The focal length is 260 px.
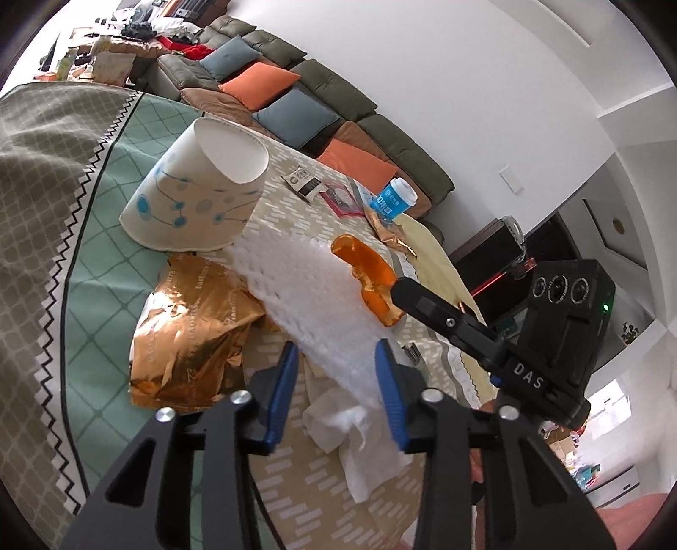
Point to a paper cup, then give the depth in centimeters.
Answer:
(198,195), 11.6 centimeters

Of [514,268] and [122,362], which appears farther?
[514,268]

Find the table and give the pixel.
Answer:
(37, 178)

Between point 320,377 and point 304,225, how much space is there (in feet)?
0.514

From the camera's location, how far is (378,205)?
17.42 inches

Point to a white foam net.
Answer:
[304,288]

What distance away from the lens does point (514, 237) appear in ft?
3.998

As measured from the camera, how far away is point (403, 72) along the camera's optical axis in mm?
1301

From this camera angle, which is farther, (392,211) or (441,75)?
(441,75)

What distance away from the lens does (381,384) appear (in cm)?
10.1

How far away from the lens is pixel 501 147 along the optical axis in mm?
1281

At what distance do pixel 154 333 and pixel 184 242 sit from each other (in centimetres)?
6.7

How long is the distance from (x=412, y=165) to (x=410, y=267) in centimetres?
121.6

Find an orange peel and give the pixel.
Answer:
(368,275)

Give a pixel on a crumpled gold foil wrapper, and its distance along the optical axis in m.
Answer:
(190, 330), 0.098 m

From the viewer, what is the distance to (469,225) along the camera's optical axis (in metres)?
1.553

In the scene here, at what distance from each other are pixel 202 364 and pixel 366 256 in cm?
10.9

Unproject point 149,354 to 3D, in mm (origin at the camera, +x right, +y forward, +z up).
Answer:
(-81, 85, -31)

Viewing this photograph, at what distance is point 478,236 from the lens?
1.441 metres

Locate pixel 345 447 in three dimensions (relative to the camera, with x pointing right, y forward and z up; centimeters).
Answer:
(0.3, 13.4, -10.0)

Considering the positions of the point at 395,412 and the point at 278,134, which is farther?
the point at 278,134

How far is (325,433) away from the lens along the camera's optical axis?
0.135m
